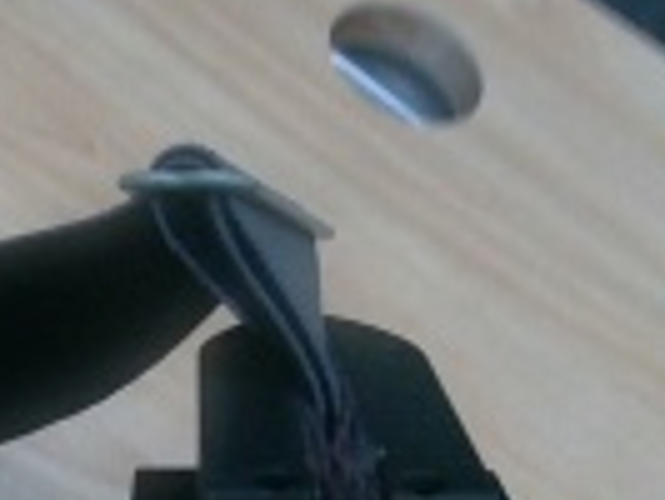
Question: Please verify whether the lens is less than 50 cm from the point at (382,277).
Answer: yes

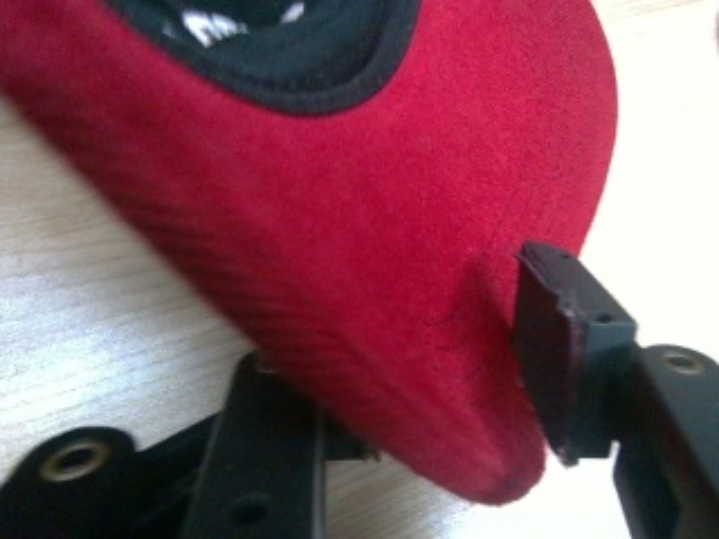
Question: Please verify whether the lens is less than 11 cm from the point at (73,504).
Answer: yes

